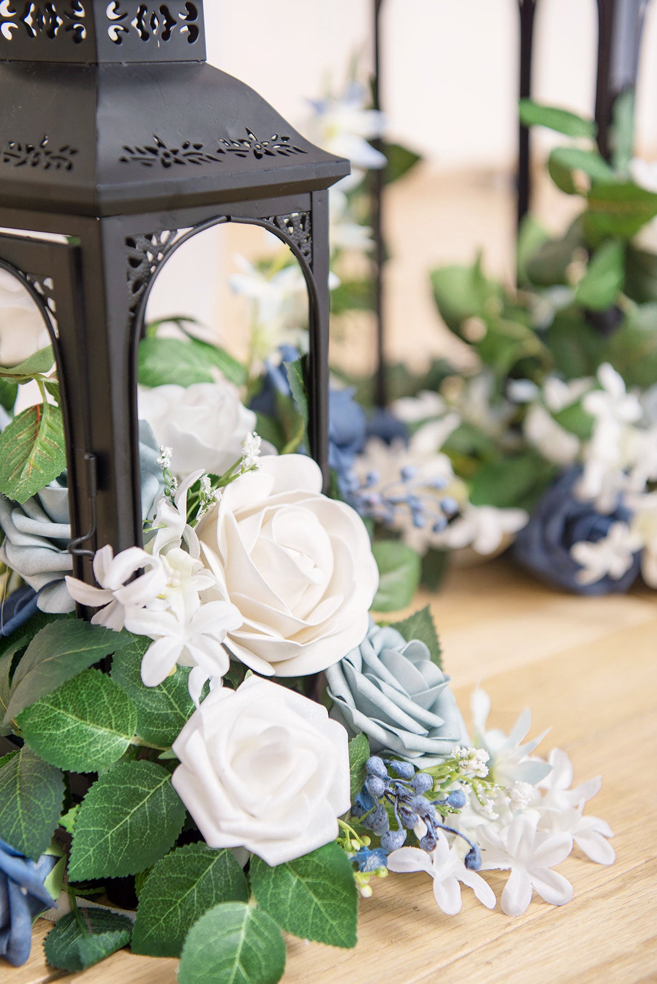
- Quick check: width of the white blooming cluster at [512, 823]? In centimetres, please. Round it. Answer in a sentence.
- From the image, the width of the white blooming cluster at [512, 823] is estimated at 8 cm.
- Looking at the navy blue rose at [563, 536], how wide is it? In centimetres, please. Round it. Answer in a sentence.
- The navy blue rose at [563, 536] has a width of 7 cm.
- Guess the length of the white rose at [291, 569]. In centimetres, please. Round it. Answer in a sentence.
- In the real world, the longest dimension of the white rose at [291, 569] is about 9 cm.
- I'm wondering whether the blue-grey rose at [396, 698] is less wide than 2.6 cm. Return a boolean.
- false
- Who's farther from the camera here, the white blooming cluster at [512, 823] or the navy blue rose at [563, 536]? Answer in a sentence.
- Checking the white blooming cluster at [512, 823] against the navy blue rose at [563, 536], the farther from the camera turns out to be the navy blue rose.
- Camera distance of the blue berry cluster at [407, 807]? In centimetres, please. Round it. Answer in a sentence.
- From the viewpoint of this photo, the blue berry cluster at [407, 807] is 58 cm away.
